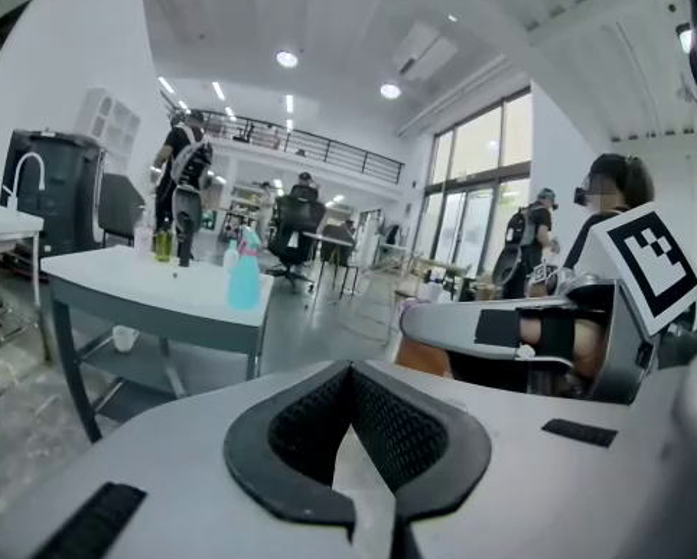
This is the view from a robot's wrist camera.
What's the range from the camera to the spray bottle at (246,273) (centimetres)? Roughly 50 cm from the viewpoint.
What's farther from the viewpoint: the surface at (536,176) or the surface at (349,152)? It's the surface at (349,152).
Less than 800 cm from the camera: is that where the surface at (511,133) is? yes
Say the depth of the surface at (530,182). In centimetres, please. Close to 254 cm.
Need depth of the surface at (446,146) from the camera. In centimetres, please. The surface at (446,146) sits about 499 cm away.
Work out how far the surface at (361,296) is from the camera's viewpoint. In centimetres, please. It's roughly 275 cm from the lens.
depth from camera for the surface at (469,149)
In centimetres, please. Around 420 cm.
